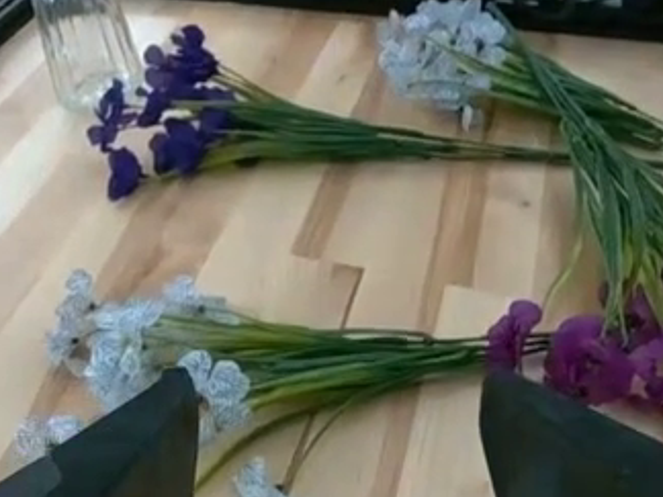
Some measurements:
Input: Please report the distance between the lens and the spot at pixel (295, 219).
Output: approx. 39.5 cm
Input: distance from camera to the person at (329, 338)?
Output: not in the image
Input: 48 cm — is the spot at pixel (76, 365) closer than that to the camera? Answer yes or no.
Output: yes
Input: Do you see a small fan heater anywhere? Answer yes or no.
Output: no
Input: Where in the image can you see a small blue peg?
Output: no small blue peg in view
